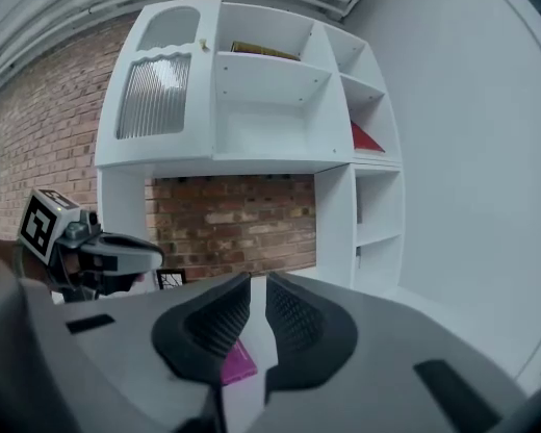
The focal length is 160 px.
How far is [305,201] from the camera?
2.425 ft

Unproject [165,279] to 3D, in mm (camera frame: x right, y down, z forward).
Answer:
(-398, 253, 524)

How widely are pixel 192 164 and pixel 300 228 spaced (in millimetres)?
550

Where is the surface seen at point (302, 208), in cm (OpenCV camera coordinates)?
(15.1, -3.6, 73.9)

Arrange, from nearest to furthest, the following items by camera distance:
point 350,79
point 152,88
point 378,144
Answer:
point 152,88 < point 350,79 < point 378,144

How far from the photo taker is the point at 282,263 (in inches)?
29.46

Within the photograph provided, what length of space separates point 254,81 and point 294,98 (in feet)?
0.65

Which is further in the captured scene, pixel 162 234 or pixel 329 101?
pixel 162 234

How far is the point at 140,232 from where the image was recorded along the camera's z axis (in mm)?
462

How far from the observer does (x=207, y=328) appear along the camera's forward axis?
0.228 ft

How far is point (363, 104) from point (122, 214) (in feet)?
3.38

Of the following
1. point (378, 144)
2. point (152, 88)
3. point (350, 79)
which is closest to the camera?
point (152, 88)

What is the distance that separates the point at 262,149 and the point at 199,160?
0.34m

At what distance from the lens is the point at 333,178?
0.52m

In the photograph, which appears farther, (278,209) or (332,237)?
(278,209)

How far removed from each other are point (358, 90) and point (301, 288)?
732 millimetres

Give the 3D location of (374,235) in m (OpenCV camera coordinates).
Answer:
(0.384, 0.078, 0.533)

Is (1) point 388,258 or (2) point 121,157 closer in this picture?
(2) point 121,157

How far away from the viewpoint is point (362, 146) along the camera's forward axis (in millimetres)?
496

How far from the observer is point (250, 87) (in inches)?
18.14

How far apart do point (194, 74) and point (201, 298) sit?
46.0 centimetres

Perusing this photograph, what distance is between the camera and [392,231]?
55.4cm

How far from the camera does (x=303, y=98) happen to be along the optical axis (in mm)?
544
